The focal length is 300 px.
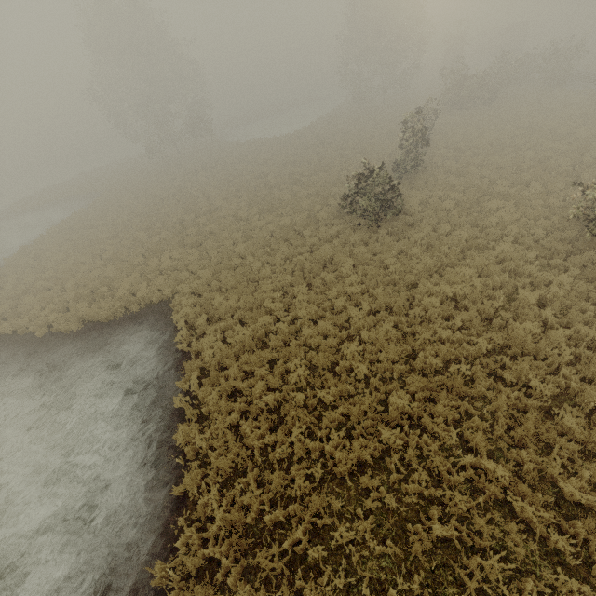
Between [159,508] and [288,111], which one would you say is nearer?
[159,508]

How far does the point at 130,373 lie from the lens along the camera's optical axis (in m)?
11.1

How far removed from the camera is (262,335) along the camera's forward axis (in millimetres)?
10859

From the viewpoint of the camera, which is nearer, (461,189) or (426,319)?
(426,319)

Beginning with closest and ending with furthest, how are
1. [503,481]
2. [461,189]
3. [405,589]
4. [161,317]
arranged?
[405,589], [503,481], [161,317], [461,189]

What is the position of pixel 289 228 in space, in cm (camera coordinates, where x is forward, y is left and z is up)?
(1708, 51, 398)

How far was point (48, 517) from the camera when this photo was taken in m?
7.76

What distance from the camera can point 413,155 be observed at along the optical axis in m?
17.8

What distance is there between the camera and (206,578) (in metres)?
5.94

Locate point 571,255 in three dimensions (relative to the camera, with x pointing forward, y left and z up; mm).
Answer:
(10586, -9709, 1505)

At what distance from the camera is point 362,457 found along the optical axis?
272 inches

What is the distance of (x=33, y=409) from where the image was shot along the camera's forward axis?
10.8 meters

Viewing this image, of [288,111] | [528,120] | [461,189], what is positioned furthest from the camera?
[288,111]

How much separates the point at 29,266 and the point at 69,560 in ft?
70.2

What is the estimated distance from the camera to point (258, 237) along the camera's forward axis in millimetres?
16281

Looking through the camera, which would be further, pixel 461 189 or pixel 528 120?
pixel 528 120

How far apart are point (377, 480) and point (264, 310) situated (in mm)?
7199

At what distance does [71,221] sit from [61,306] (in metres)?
17.1

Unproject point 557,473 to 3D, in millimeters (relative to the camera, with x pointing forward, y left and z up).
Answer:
(5629, -4899, -3316)

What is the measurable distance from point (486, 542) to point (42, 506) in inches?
421

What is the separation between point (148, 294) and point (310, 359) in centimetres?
990
